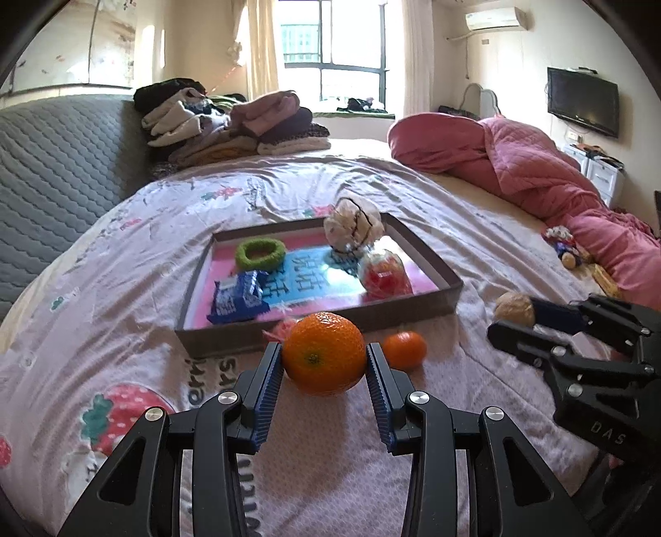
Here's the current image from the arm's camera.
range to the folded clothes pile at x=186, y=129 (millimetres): 955
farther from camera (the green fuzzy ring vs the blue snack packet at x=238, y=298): green fuzzy ring
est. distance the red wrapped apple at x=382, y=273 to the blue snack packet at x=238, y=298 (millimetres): 148
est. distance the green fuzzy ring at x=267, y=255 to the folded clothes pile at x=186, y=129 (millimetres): 1112
